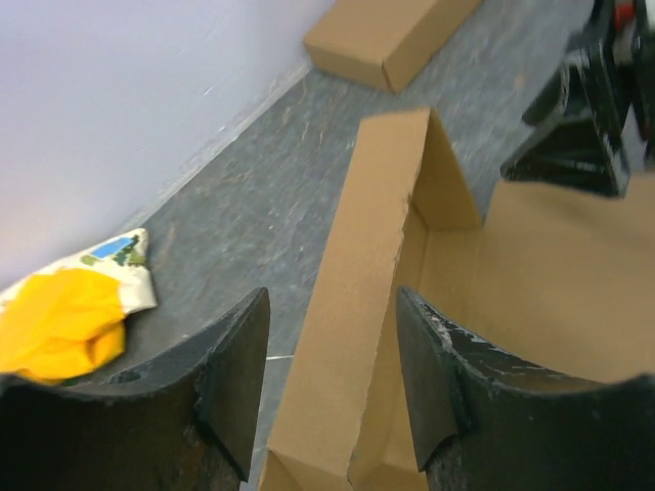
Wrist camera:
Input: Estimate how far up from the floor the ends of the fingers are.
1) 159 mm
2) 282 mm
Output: 2) 282 mm
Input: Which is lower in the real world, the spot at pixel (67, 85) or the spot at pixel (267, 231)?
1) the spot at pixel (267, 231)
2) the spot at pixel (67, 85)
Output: 1) the spot at pixel (267, 231)
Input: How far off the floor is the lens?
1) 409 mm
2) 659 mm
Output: 1) 409 mm
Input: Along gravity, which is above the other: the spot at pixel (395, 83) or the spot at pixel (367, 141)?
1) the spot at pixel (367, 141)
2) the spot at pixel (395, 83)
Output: 1) the spot at pixel (367, 141)
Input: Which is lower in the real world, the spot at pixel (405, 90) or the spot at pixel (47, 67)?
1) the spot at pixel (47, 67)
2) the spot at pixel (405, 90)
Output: 2) the spot at pixel (405, 90)
